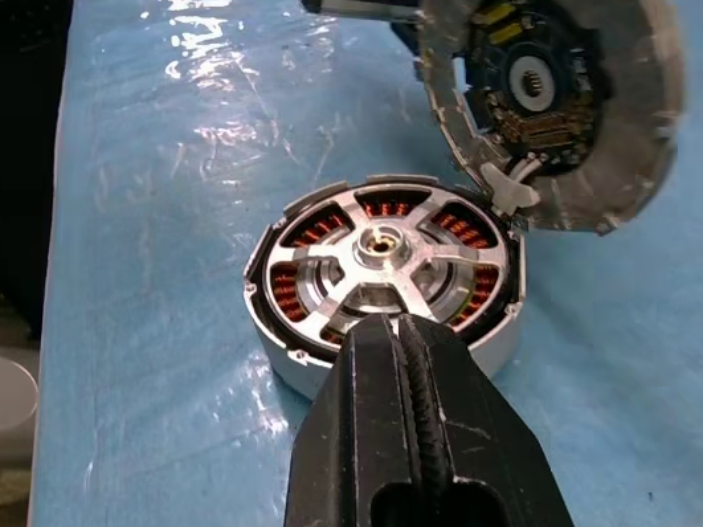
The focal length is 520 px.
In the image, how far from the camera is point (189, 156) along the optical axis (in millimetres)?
296

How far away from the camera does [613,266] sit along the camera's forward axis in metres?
0.211

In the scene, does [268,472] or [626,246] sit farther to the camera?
[626,246]

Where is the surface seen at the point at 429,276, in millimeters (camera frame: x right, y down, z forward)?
(22, 4, 151)

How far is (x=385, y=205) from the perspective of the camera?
18.8 cm

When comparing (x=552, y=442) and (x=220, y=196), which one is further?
(x=220, y=196)

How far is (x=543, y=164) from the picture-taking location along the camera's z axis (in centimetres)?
16.1

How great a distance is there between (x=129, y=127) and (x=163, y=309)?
168 mm

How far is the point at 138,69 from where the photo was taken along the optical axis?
395 millimetres

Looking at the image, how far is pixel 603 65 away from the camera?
0.423ft

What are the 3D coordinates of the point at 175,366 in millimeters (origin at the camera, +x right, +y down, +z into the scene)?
(-66, 39, 193)

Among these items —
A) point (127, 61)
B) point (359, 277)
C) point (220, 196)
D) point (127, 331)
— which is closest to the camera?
point (359, 277)

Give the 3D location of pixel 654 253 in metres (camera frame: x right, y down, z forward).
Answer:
(0.122, -0.004, 0.215)

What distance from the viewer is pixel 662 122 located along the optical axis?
122 millimetres

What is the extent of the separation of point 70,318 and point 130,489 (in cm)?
8.8

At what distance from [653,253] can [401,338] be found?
0.558 ft

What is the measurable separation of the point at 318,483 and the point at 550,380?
135 millimetres

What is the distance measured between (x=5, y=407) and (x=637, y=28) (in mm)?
374

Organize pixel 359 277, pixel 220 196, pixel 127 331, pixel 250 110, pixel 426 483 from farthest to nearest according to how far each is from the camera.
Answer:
pixel 250 110, pixel 220 196, pixel 127 331, pixel 359 277, pixel 426 483

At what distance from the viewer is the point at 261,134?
30.8 cm

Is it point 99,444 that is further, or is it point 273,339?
point 99,444

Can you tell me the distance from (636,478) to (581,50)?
4.68 inches

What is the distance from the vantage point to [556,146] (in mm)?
155
